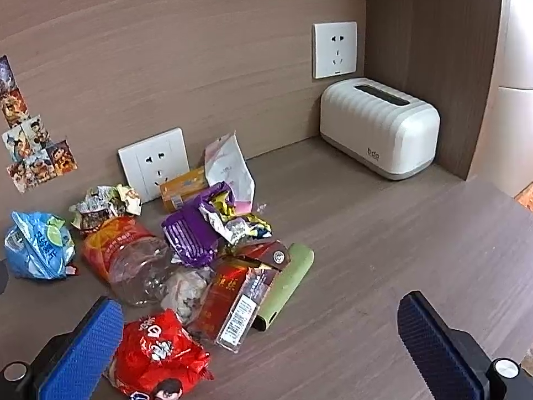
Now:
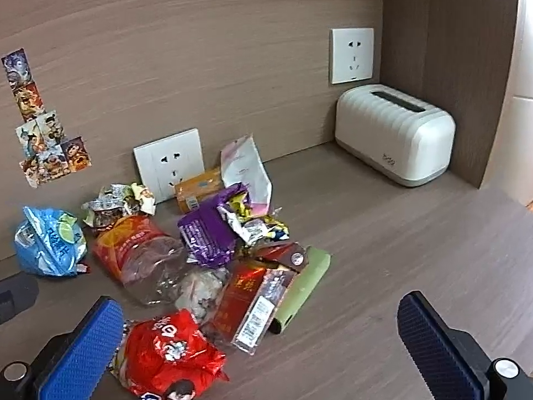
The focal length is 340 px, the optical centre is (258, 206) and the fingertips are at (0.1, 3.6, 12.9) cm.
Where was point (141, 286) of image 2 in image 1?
[128, 287]
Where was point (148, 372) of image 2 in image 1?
[135, 372]
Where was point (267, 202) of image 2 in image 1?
[250, 200]
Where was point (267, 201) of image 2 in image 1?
[250, 198]
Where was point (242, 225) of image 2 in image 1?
[224, 224]
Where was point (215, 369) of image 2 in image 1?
[200, 368]
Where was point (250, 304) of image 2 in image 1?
[233, 303]
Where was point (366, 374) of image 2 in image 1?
[352, 370]
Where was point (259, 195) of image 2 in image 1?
[243, 193]
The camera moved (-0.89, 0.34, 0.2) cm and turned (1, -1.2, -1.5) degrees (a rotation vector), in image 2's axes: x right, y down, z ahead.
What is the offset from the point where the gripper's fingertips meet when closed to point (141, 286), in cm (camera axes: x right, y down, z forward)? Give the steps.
In image 1: (128, 287)
Lens distortion: too large to triangulate
Depth: about 30.6 cm
Right of the camera: about -11.2 cm
Down from the camera: about 7.7 cm
From the fingertips = (right, down, depth) - fingertips = (-11.2, 7.7, 30.6) - (0.1, 3.6, 12.9) = (-11.3, 4.1, 17.7) cm
Would closing now pinch that exact spot? no
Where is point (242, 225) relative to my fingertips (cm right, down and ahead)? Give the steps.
In image 1: (224, 224)
Lens distortion: too large to triangulate
Depth: about 27.6 cm
Right of the camera = (x - centre x) * depth / focal length = (242 - 258) * 27.6 / 340 = -1.3 cm
Down from the camera = (y - centre y) * depth / focal length = (225 - 206) * 27.6 / 340 = 1.5 cm
From the fingertips = (right, down, depth) - fingertips = (-1.3, 1.5, 27.6) - (0.1, 3.6, 12.9) = (-1.4, -2.1, 14.7) cm
Would closing now pinch that exact spot? no
